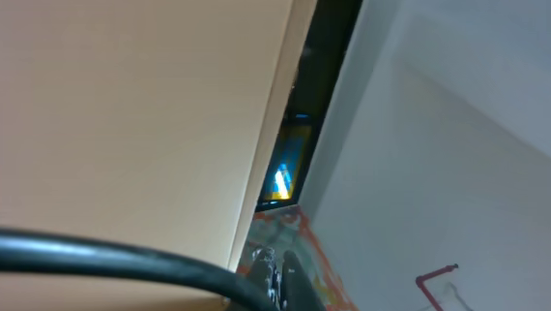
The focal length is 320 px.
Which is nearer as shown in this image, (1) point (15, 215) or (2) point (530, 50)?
(1) point (15, 215)

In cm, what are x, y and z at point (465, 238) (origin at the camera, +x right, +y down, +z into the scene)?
(127.0, 55.5, 205.8)

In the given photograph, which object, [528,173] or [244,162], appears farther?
[528,173]

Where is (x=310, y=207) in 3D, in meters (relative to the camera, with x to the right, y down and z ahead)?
(0.419, 0.616, 3.705)

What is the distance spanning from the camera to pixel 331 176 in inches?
127.60

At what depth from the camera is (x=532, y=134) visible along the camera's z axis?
5.332ft

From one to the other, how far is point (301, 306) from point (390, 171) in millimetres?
2635

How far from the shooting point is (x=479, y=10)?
1.736 m

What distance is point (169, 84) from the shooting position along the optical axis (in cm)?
41.3

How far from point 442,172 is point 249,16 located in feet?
6.932

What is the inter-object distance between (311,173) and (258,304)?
3522 mm

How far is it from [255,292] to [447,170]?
2.333 meters

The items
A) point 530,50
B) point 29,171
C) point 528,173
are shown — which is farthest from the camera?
point 528,173

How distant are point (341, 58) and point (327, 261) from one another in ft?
6.945

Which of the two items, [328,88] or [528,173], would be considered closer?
[528,173]

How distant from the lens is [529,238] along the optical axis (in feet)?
5.670

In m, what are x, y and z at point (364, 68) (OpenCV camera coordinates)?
(0.736, -0.715, 2.556)

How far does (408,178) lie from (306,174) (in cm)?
142.6

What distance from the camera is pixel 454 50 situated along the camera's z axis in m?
1.898

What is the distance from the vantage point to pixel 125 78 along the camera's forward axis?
1.255ft

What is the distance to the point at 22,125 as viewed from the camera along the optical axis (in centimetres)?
37.0

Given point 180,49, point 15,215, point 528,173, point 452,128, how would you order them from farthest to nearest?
point 452,128
point 528,173
point 15,215
point 180,49

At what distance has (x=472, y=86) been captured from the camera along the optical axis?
184.5cm
